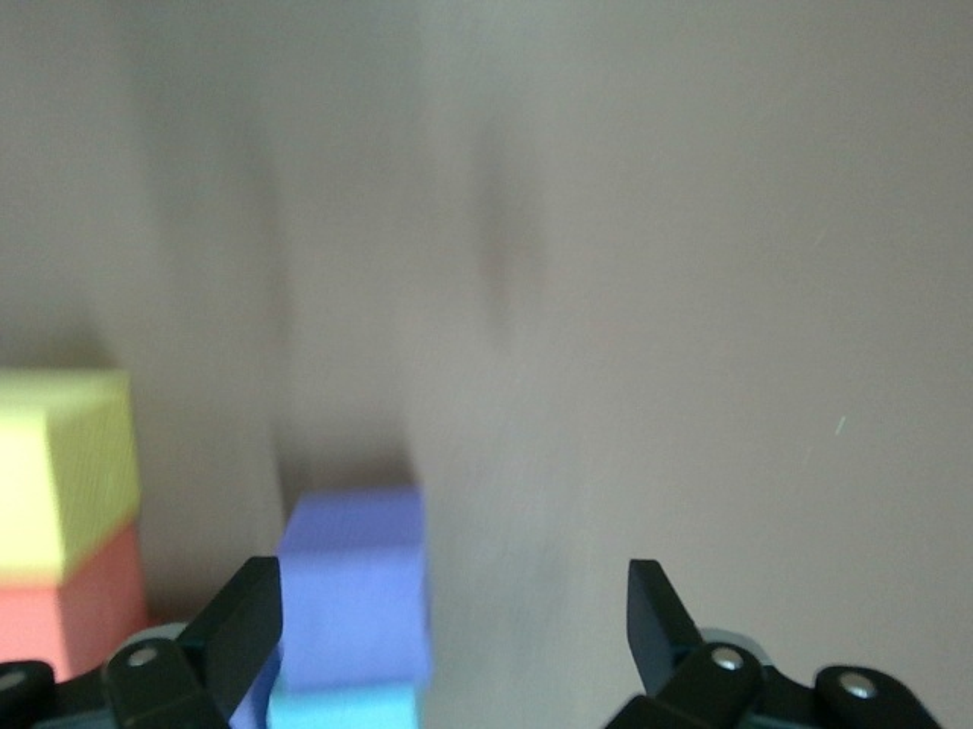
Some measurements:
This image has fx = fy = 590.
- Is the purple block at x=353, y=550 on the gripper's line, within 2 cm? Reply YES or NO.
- NO
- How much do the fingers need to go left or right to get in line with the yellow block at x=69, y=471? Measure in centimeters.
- 15.2 cm to the left, roughly.
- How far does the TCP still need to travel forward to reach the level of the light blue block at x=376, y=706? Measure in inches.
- I'd say 2.1 in.
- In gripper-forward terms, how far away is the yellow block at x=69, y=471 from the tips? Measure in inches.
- 2.4 in more.
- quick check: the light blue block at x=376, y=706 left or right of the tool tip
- Left, no doubt.
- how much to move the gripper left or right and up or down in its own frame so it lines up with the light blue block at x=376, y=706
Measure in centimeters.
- Move 3.4 cm to the left and 7.1 cm down.
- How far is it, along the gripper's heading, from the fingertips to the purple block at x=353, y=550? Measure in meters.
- About 0.057 m.
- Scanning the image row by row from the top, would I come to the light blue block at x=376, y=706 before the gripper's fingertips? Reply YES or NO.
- NO.
